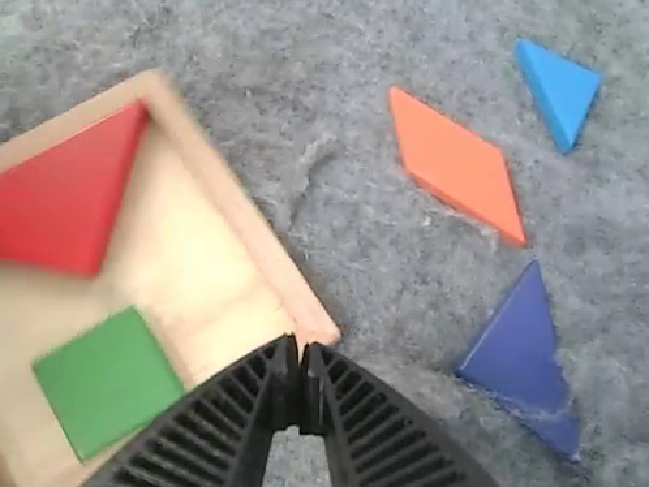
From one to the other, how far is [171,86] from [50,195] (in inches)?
2.33

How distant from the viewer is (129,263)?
0.662ft

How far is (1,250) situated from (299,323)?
0.331 feet

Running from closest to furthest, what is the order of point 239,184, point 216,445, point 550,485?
1. point 216,445
2. point 550,485
3. point 239,184

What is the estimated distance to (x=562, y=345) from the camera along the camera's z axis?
196 mm

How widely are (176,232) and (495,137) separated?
0.12 metres

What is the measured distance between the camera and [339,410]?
0.342 feet

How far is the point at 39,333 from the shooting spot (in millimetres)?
194

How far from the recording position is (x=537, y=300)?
196mm

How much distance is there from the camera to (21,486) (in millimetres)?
180

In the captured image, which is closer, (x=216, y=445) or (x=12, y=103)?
(x=216, y=445)

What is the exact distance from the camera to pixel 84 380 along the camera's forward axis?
0.609 feet

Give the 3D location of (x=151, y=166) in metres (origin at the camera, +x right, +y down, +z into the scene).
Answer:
(-0.062, -0.028, 0.212)

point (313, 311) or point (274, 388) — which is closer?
point (274, 388)

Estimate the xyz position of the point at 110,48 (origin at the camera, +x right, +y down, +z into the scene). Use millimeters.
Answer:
(-82, -75, 230)

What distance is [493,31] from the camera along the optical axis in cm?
23.5

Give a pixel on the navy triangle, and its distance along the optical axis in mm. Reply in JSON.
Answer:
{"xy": [524, 354], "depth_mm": 190}
